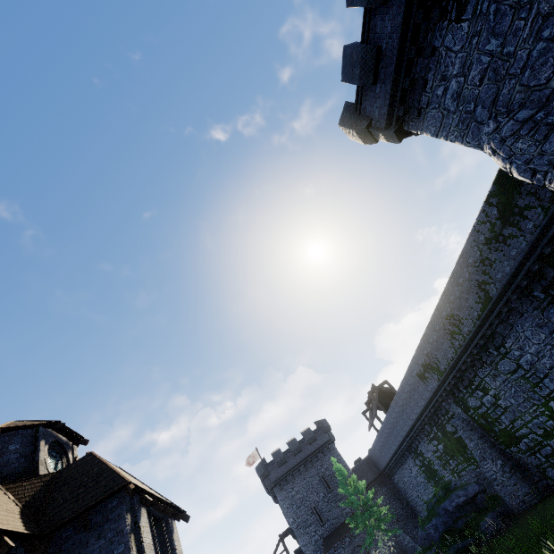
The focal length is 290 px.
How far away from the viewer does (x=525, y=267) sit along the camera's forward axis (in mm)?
13281

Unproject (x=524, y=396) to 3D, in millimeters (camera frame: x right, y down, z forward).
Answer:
(14304, 6874, 16499)

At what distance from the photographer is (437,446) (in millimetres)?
26153

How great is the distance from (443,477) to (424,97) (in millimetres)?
32407

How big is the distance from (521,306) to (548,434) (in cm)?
812

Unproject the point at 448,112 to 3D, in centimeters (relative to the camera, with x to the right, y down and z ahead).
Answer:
(655, -630, 1091)

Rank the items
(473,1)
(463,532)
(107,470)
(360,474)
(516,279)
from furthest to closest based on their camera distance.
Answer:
1. (360,474)
2. (463,532)
3. (516,279)
4. (107,470)
5. (473,1)

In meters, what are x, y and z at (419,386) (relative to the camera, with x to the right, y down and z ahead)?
(11.93, 9.15, 23.93)

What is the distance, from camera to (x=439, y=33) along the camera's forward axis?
10101mm

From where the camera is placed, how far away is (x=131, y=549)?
10035mm

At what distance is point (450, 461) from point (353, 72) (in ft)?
101

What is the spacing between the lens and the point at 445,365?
66.5ft

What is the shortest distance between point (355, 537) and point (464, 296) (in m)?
33.8

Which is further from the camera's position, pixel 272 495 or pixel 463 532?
pixel 272 495

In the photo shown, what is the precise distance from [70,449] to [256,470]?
1150 inches

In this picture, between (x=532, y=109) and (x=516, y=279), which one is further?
(x=516, y=279)

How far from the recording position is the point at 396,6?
1049 cm

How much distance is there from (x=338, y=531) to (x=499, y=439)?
24990 millimetres

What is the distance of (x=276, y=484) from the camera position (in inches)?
1484

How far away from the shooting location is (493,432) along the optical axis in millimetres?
19668

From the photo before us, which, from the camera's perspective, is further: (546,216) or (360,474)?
(360,474)

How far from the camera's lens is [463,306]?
17.0 m

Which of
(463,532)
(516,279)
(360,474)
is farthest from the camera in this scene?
(360,474)
